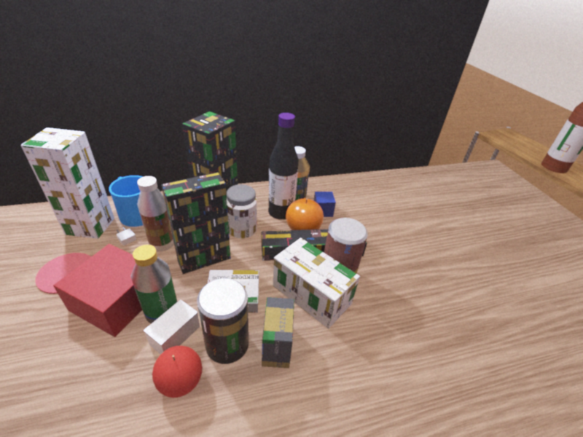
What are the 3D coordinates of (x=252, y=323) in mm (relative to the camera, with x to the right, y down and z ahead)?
(-64, 172, 558)

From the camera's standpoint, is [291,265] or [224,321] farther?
[291,265]

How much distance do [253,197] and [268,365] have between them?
1.002 feet

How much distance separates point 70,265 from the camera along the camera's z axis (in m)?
0.621

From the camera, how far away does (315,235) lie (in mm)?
675

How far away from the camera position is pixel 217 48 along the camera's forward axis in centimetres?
91.9

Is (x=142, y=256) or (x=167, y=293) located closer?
(x=142, y=256)

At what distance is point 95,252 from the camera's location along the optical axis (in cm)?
65.4

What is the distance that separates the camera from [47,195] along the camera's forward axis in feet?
2.037

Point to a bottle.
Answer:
(152, 282)

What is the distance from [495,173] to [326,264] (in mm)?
713

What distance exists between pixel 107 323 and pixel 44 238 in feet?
0.996

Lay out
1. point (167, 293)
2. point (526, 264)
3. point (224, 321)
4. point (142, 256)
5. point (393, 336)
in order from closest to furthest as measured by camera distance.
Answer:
point (224, 321) → point (142, 256) → point (167, 293) → point (393, 336) → point (526, 264)

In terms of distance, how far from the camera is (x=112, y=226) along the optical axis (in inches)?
28.04

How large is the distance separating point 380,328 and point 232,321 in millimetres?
264

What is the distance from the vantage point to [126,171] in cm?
107.2

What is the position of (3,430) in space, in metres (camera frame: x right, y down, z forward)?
(-0.357, 0.262, 0.420)

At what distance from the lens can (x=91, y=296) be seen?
501 millimetres

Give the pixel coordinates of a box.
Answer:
(198, 221)

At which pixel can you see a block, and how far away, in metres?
(173, 327), 0.499 metres
